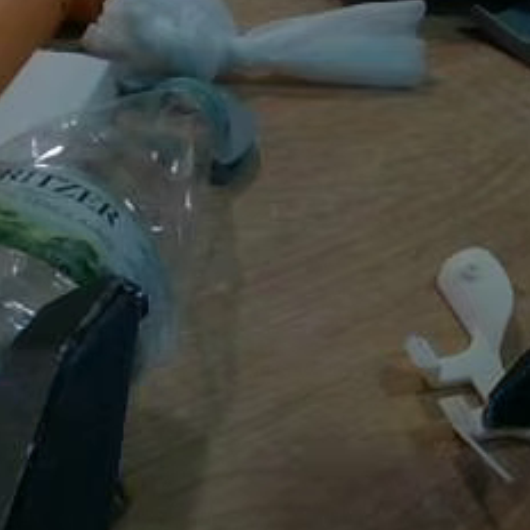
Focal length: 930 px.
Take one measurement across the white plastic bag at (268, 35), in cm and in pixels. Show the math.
Actual size ≈ 14.6 cm
Opposite edges: (96, 22), (423, 48)
Size in the image = √((423 − 96)² + (48 − 22)²) = 328 px
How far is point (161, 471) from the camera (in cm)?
24.0
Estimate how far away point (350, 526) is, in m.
0.236
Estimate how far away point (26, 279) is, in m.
0.201
